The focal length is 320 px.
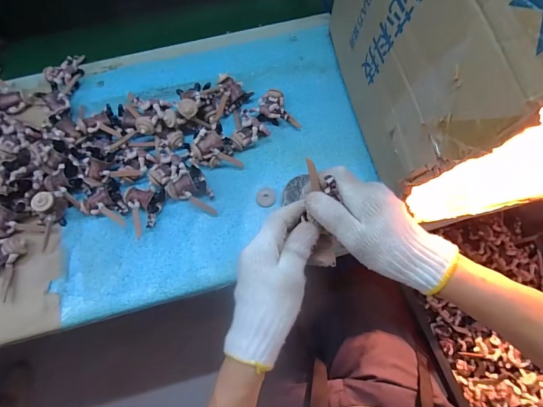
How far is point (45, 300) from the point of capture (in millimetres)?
451

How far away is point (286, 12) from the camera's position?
0.971 meters

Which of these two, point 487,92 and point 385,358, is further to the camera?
point 385,358

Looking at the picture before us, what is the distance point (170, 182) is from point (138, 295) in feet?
0.529

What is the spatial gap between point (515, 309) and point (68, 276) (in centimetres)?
52.3

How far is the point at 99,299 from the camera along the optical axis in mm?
450

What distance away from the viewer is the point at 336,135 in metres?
0.517

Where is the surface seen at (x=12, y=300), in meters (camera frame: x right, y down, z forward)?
(-0.351, 0.129, 0.451)

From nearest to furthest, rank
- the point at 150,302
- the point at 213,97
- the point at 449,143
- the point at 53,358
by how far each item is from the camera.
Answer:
1. the point at 449,143
2. the point at 150,302
3. the point at 213,97
4. the point at 53,358

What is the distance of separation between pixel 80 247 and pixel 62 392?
923 mm

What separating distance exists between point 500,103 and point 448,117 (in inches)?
2.22

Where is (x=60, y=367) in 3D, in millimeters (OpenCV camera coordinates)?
(-685, 524, 1100)

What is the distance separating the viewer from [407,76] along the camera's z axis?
35.2 cm

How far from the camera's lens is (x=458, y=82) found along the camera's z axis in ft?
0.936

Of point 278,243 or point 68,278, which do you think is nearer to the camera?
point 278,243

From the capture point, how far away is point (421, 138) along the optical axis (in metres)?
0.346

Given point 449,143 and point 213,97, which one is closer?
point 449,143

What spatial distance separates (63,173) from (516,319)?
22.43 inches

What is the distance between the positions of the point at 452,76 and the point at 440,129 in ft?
0.166

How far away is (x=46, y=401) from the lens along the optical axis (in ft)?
3.531

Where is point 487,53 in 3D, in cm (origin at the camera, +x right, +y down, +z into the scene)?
(17.6, -12.3, 25.2)

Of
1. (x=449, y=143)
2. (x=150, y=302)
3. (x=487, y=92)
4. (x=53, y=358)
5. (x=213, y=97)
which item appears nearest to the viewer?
(x=487, y=92)

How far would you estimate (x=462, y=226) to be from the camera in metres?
0.628
